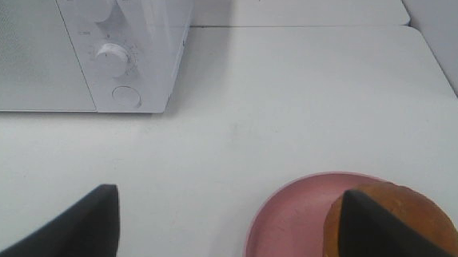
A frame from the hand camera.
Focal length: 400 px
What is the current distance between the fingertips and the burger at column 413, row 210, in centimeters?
23.5
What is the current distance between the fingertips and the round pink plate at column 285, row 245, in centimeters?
30.1
